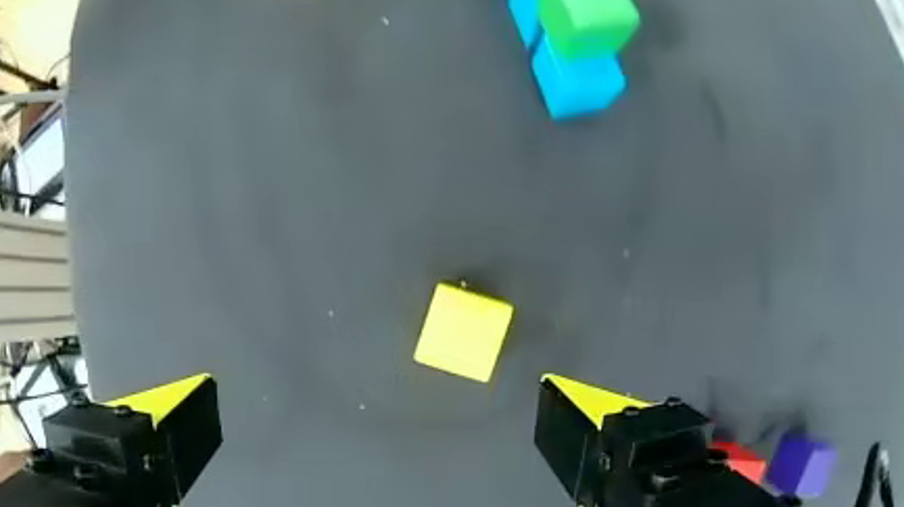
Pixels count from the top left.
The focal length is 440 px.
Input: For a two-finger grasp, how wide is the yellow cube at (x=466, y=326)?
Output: 30 mm
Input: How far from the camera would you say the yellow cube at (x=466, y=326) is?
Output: 158 mm
